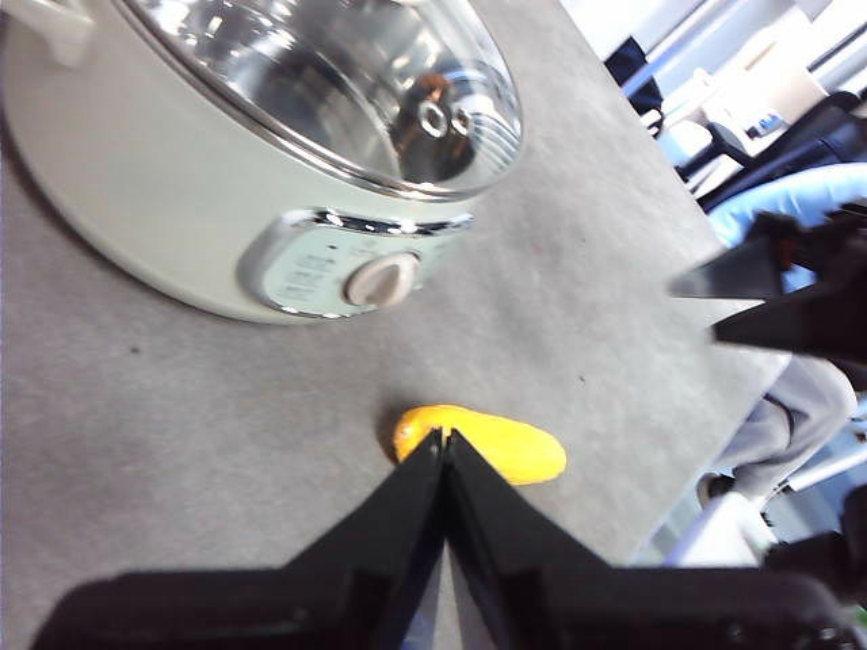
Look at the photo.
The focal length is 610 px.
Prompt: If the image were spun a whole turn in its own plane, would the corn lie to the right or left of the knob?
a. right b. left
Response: a

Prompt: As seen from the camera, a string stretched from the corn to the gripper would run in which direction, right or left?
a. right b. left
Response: b

